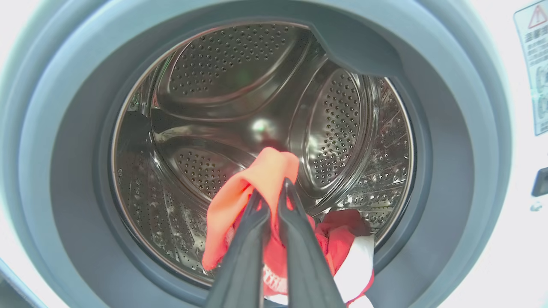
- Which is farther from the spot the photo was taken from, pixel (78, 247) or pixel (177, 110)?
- pixel (177, 110)
